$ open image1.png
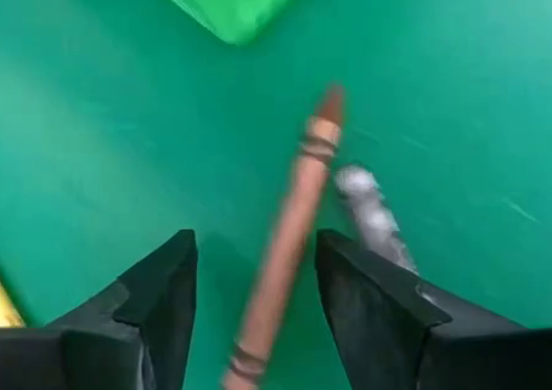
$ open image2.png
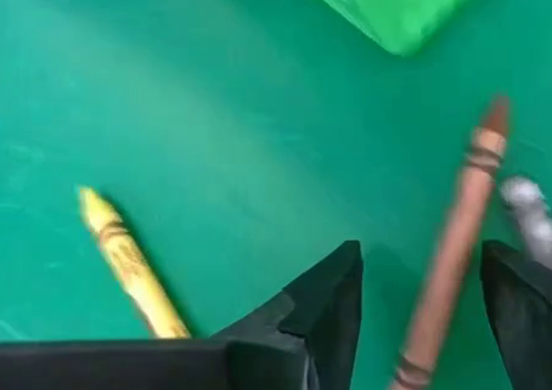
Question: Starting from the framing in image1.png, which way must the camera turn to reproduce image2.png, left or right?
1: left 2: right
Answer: 1

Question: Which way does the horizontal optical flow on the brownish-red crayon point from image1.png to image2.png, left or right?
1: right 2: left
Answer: 1

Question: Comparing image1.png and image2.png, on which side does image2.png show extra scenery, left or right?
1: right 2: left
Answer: 2

